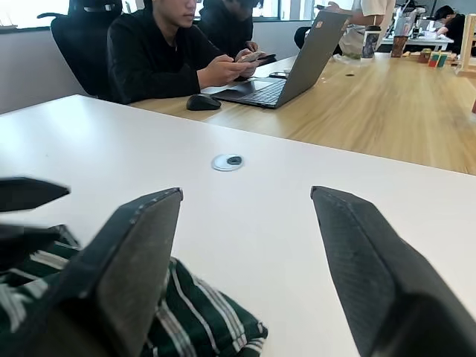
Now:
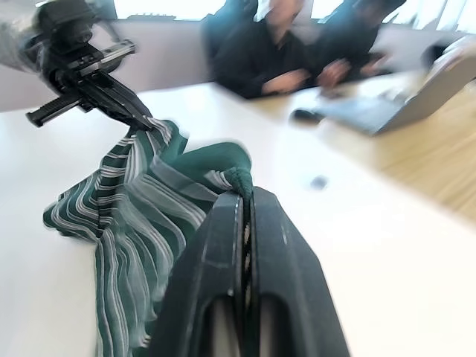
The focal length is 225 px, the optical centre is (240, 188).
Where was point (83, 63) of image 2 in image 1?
out of view
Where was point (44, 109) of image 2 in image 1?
out of view
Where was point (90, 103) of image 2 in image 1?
out of view
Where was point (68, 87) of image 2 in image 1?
out of view
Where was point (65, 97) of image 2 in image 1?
out of view
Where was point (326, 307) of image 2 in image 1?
on the gripper
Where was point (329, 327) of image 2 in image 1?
on the gripper
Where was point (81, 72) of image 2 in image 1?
out of view
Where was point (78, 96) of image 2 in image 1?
out of view
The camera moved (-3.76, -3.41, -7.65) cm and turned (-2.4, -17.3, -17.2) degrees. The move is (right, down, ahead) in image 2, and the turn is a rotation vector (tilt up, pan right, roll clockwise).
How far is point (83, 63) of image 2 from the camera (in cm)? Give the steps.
Same point in image 1: out of view, so can't triangulate
Estimated depth ~ 23.3 cm
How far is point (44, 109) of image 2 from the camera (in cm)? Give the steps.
Same point in image 1: out of view, so can't triangulate
Estimated depth ~ 24.4 cm
